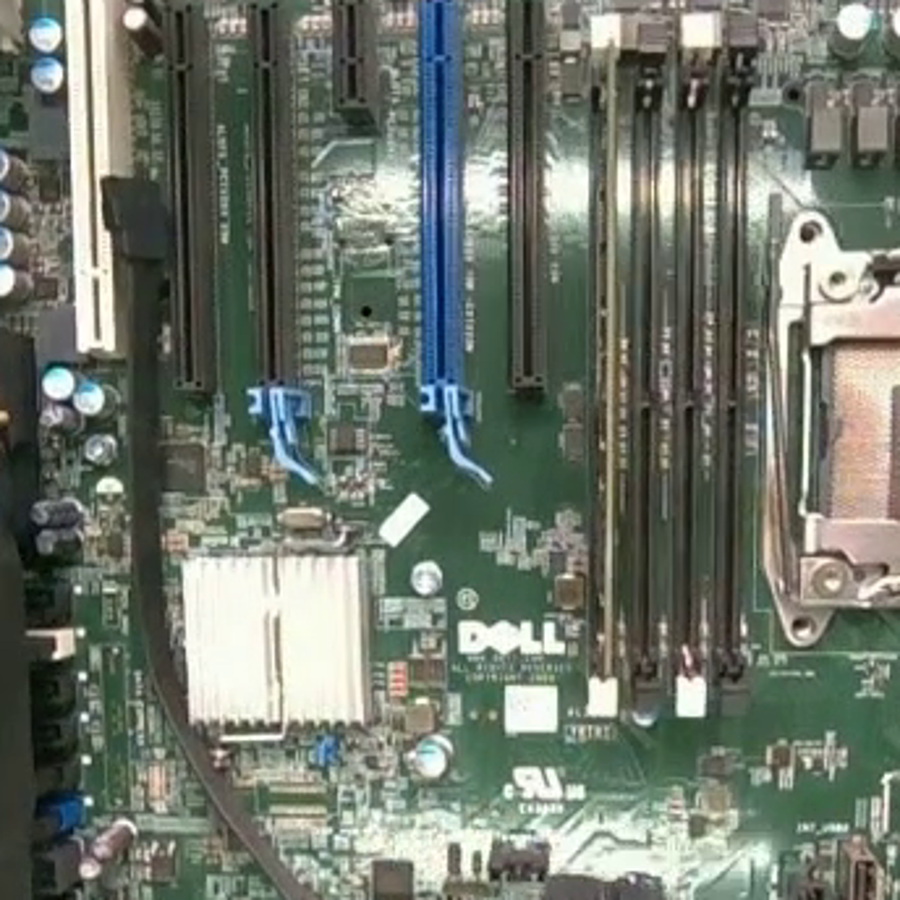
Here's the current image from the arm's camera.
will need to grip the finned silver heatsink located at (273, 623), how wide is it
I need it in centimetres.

It measures about 4.6 cm.

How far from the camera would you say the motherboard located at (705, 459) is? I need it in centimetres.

25.2 cm or so.

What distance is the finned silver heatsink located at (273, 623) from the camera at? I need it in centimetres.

Looks like 25.5 cm.

